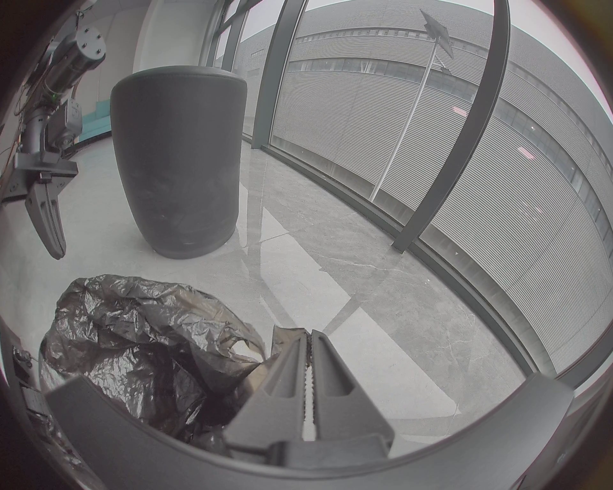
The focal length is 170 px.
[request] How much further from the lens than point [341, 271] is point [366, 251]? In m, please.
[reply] 0.116m, approximately.
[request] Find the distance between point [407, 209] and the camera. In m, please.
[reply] About 0.756m from the camera.
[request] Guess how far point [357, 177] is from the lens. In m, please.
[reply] Approximately 0.912m.
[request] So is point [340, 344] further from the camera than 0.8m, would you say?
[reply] No
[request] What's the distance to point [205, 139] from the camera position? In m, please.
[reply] Maybe 0.248m.
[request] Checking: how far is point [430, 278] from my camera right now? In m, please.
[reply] That's 0.622m.
